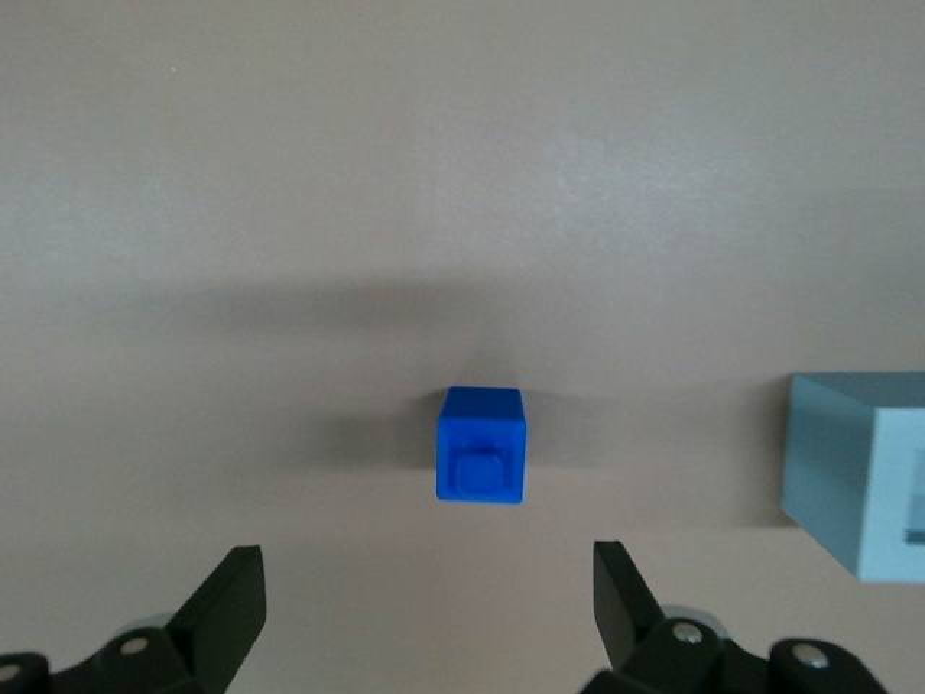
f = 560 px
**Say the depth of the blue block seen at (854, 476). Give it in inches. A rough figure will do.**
11 inches

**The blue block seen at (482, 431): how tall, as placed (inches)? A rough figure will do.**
3 inches

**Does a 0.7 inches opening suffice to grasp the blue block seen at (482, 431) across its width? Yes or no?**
no

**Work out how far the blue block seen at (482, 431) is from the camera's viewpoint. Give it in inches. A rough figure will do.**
11 inches

